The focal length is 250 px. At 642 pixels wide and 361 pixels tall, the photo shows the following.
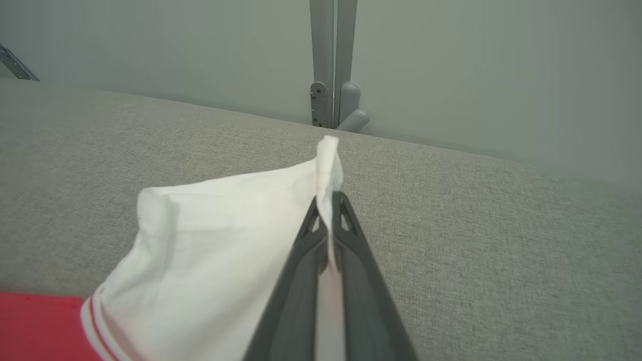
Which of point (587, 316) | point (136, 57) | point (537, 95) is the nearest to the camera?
point (587, 316)

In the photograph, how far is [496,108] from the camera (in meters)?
0.445

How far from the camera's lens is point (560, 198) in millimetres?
209

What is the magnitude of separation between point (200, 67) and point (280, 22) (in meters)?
0.230

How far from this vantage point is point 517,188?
0.703 ft

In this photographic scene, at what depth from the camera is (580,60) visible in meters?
0.347

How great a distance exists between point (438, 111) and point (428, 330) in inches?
17.35

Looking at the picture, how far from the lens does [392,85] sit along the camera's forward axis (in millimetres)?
471

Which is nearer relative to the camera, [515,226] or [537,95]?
[515,226]

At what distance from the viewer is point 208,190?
0.647ft

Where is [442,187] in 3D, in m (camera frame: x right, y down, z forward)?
(0.104, 0.007, 0.210)

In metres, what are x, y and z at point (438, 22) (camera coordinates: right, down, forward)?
(0.179, -0.237, 0.369)

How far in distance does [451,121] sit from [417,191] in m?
0.363

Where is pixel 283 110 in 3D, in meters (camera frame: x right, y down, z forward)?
(-0.087, -0.163, 0.585)

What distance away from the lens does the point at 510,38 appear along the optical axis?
1.166 ft

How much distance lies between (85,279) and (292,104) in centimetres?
48.2

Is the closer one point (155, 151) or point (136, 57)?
point (155, 151)

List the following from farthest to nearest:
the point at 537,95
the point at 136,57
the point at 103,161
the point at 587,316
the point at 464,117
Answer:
1. the point at 136,57
2. the point at 464,117
3. the point at 537,95
4. the point at 103,161
5. the point at 587,316

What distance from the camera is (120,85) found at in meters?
0.664

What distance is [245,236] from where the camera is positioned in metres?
0.174

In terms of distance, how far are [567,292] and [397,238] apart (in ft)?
0.381

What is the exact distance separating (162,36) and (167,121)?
0.383 m
